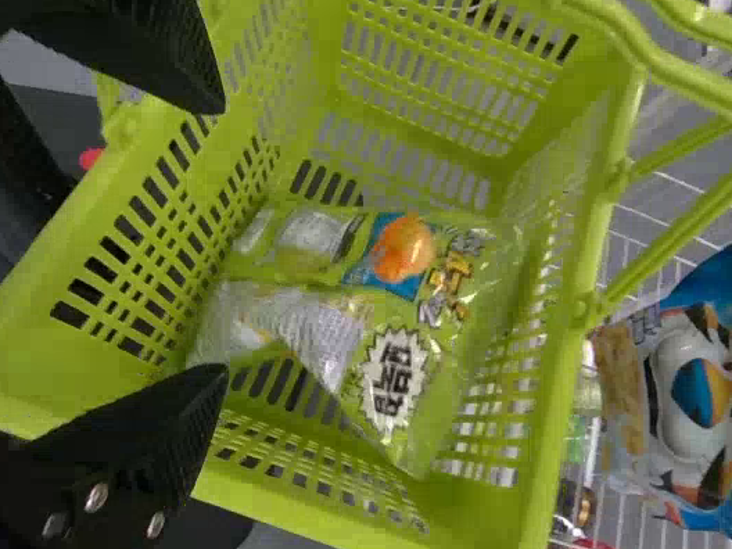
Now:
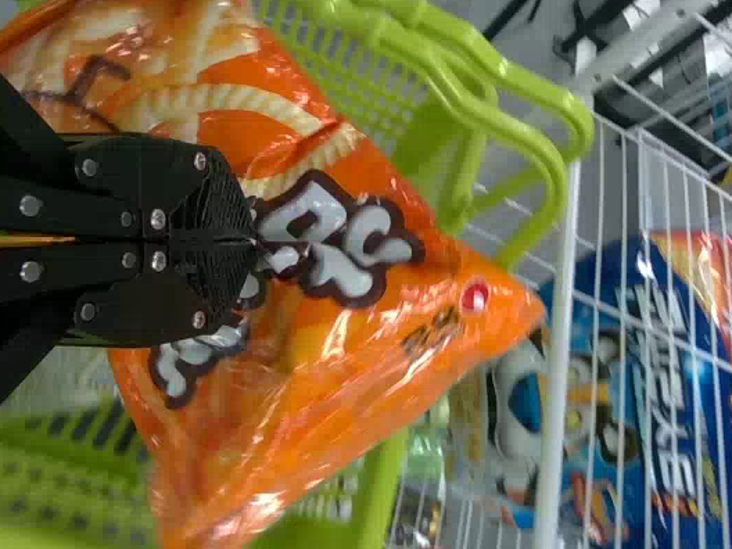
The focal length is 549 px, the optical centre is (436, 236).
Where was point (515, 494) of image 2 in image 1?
[684, 491]
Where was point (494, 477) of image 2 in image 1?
[658, 472]
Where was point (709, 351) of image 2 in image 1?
out of view
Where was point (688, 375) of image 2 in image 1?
out of view
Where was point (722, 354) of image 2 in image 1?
out of view
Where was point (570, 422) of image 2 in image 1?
out of view
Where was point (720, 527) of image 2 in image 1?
out of view
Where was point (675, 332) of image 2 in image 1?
out of view
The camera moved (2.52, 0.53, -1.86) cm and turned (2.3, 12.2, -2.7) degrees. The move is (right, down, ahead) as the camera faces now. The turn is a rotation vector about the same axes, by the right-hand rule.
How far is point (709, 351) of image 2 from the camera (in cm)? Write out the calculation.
In image 1: out of view, so can't triangulate
Estimated depth ≈ 44.0 cm
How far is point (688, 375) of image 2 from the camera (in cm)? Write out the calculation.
In image 1: out of view, so can't triangulate
Estimated depth ≈ 43.3 cm
